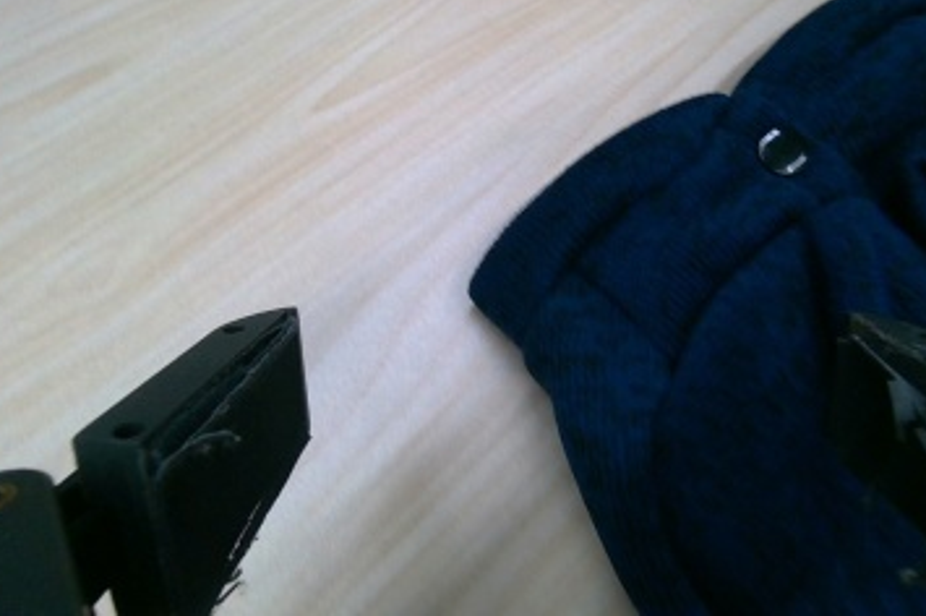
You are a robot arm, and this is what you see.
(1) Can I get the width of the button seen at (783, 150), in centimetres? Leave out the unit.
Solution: 1.2
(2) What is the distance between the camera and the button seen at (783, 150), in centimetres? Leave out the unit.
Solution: 13.7
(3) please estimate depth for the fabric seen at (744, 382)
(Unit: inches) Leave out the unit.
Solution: 4.0
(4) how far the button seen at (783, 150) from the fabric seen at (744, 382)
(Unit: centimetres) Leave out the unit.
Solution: 6.6
